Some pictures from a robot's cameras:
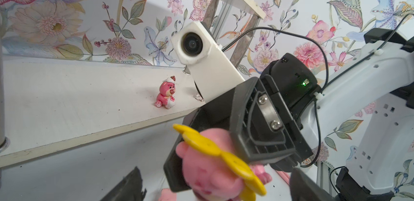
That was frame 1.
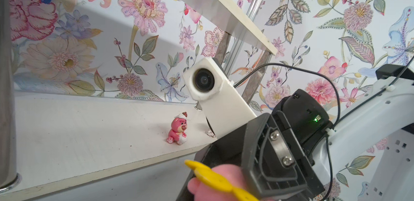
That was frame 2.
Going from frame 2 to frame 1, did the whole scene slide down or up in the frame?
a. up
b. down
a. up
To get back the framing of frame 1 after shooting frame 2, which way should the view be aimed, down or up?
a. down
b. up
a. down
